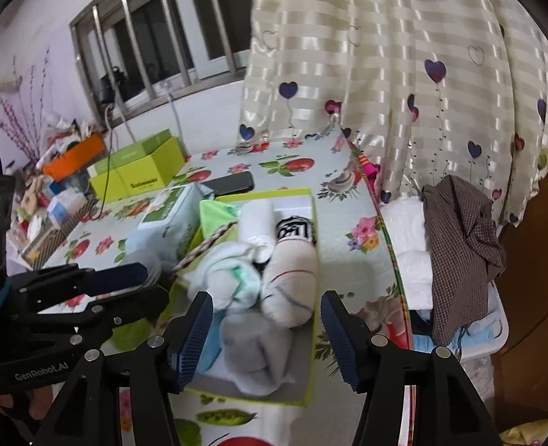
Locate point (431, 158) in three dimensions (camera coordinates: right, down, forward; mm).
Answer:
(456, -193, 532)

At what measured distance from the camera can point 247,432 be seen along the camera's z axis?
132 millimetres

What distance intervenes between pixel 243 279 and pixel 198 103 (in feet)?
1.88

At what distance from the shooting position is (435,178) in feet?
1.86

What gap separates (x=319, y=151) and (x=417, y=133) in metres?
0.29

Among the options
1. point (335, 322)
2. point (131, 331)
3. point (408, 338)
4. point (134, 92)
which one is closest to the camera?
point (335, 322)

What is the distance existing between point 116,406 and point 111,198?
0.68 m

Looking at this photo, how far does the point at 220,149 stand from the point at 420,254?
1.971ft

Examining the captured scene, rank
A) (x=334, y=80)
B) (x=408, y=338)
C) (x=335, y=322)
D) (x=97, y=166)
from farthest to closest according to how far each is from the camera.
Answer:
(x=97, y=166)
(x=334, y=80)
(x=408, y=338)
(x=335, y=322)

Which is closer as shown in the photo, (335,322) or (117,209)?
(335,322)

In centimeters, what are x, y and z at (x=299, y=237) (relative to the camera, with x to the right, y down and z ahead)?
(2.4, 1.4, 21.5)

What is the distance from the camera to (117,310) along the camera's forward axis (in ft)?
0.33

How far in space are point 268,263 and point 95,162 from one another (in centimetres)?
83.4

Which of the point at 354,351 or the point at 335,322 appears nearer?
the point at 354,351

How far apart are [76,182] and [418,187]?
3.794 feet

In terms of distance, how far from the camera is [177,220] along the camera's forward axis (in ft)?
0.96

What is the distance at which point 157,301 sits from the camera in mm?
124

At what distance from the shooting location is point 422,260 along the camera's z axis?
403 mm

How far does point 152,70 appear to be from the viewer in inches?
21.22

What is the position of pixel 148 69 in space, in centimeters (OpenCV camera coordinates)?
(-38.4, -48.7, 52.0)

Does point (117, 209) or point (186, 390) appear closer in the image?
point (186, 390)

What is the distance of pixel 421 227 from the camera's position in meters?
0.46

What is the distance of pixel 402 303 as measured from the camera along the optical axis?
18.4 centimetres
